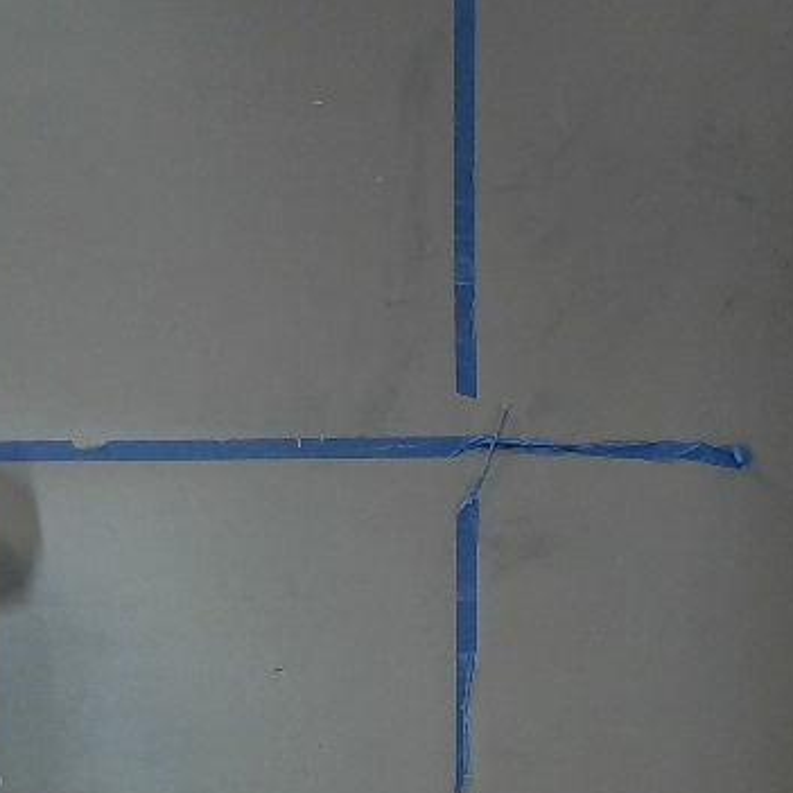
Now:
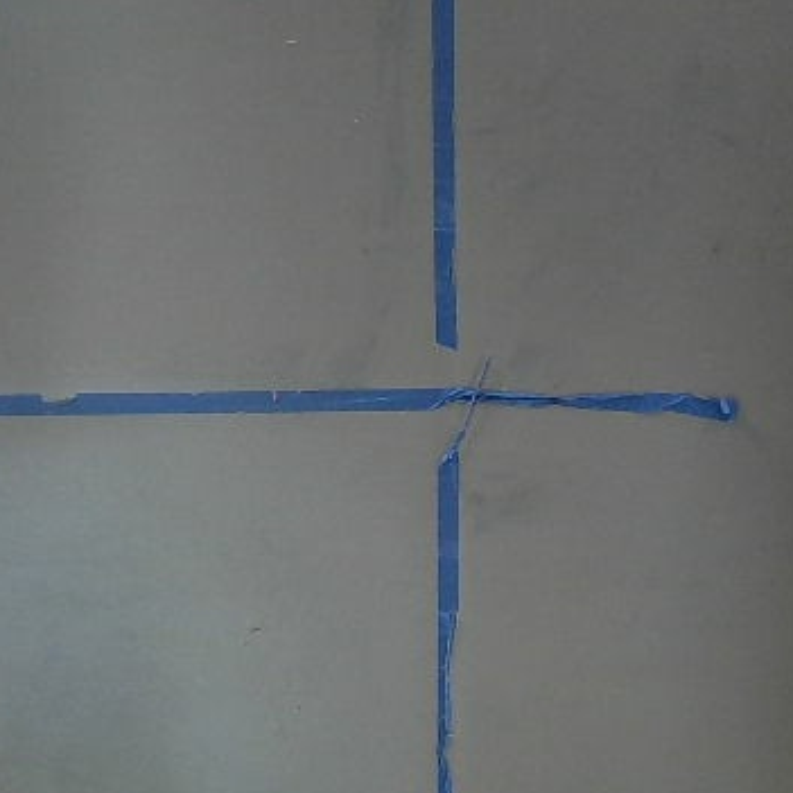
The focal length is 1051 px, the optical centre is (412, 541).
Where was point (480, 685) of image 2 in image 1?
[497, 726]
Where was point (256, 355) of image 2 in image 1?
[281, 404]
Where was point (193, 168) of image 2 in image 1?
[222, 224]
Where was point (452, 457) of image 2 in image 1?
[472, 503]
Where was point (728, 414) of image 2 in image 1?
[741, 462]
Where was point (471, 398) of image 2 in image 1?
[489, 446]
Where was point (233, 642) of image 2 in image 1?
[257, 683]
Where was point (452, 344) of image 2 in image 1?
[473, 394]
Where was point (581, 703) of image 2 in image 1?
[597, 744]
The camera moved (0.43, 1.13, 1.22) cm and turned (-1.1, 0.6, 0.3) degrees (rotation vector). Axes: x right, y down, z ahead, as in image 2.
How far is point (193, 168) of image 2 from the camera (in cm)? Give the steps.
Match in image 1: (222, 224)
Lens distortion: small
Without the rotation = (222, 224) rotated by (1.1, -0.6, -0.3) degrees = (208, 202)
Parallax in y = 202 - 168 = 34 px
Pixels from centre = 202 - 541 = -339 px
Depth = (focal length × move down - pixels from centre × move ahead) / parallax = (1051 × 1.13 - (-339) × 1.22) / 34 = (1187.63 - (-413.58)) / 34 = 1601.21 / 34 = 47.1 cm
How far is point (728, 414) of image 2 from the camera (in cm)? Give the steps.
Match in image 1: (741, 462)
Lens distortion: small
Without the rotation = (741, 462) rotated by (1.1, -0.6, -0.3) degrees = (729, 440)
Parallax in y = 440 - 414 = 26 px
Pixels from centre = 440 - 541 = -101 px
Depth = (focal length × move down - pixels from centre × move ahead) / parallax = (1051 × 1.13 - (-101) × 1.22) / 26 = (1187.63 - (-123.22)) / 26 = 1310.85 / 26 = 50.4 cm
